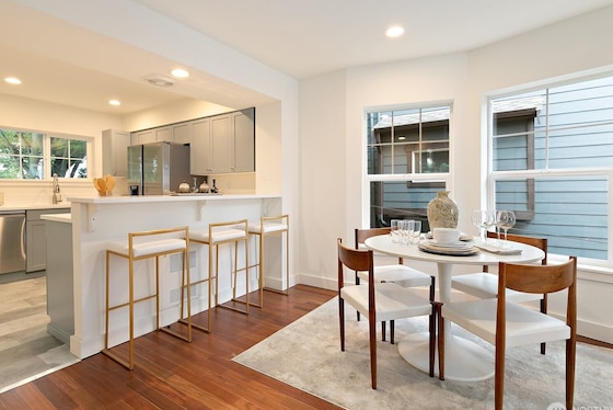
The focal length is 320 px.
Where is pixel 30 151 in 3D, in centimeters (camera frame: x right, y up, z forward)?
(-432, 83, 487)

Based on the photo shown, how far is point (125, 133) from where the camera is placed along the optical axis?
18.6 ft

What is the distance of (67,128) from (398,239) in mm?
5597

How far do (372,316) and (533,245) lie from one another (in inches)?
57.3

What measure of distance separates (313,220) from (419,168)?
4.52 ft

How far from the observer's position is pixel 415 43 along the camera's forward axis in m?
3.06

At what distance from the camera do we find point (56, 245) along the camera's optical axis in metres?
2.56

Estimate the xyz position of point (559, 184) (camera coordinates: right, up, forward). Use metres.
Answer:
(2.28, 0.19, 2.97)

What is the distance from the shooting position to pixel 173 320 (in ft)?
9.57

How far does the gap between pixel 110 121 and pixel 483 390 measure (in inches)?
256

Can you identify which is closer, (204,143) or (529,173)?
(529,173)

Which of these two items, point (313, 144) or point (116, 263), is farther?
point (313, 144)

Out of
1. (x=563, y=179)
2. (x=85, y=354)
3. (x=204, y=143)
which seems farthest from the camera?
(x=204, y=143)

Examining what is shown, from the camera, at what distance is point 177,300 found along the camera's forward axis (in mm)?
2970

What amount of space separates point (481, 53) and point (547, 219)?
1716mm

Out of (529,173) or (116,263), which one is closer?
(116,263)

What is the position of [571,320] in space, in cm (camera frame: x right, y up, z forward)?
(140, -60, 176)

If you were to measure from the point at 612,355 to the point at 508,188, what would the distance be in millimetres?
1509

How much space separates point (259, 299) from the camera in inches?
131

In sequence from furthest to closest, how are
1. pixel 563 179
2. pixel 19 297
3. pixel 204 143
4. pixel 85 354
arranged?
pixel 204 143, pixel 19 297, pixel 563 179, pixel 85 354

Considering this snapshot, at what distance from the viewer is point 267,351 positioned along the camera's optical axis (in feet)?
7.90

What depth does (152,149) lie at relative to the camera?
4.77 metres

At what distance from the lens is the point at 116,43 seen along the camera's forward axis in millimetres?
2232
